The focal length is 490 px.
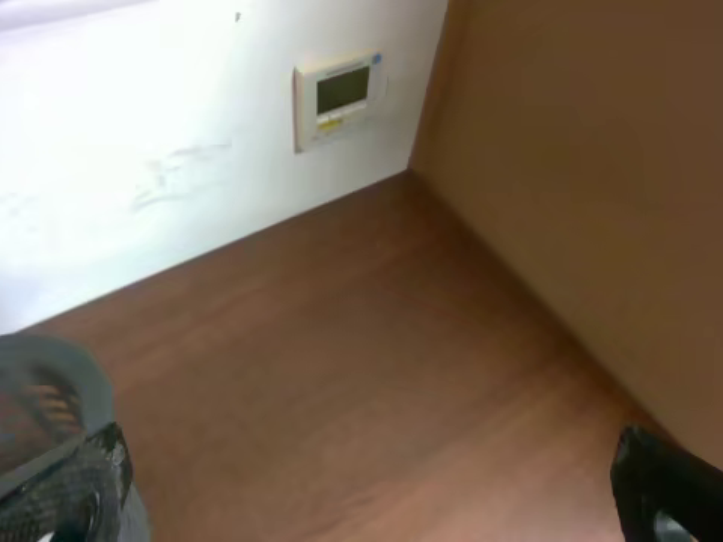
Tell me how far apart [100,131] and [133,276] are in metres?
0.242

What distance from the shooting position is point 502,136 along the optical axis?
2.280 feet

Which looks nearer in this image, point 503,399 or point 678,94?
point 678,94

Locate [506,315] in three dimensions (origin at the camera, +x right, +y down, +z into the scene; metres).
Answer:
(0.217, 0.066, 0.725)

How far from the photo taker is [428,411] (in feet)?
2.051

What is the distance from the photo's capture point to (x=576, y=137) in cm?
59.6

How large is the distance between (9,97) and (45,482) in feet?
1.614

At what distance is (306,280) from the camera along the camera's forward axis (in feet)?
2.388

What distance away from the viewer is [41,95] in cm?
45.4

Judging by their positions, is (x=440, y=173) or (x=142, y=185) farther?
(x=440, y=173)

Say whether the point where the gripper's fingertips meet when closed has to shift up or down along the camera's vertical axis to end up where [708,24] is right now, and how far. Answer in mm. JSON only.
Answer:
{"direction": "up", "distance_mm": 260}

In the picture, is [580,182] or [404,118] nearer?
[580,182]

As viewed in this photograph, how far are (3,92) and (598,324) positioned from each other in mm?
727

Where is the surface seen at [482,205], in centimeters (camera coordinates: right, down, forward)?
(19.5, -10.5, 78.3)

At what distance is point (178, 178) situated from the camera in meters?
0.614

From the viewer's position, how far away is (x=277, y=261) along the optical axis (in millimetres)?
746

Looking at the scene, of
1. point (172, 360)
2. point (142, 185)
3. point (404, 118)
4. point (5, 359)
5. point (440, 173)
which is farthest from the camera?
point (440, 173)

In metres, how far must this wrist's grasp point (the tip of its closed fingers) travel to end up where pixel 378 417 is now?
0.542

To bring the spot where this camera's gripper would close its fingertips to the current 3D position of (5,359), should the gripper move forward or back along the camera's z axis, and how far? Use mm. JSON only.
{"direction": "forward", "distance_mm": 239}

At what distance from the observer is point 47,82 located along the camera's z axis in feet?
1.470

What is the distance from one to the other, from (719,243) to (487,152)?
334 mm

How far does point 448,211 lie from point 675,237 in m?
0.372

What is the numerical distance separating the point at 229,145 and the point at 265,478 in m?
0.405

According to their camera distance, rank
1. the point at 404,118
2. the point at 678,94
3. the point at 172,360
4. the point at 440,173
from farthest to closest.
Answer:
the point at 440,173 > the point at 404,118 > the point at 172,360 > the point at 678,94

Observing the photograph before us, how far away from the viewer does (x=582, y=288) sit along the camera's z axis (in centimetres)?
67.2

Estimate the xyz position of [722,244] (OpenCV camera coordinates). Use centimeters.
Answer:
(37.5, -2.7, 49.5)

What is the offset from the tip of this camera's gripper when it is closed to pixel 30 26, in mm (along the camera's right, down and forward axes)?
(-278, -239, 316)
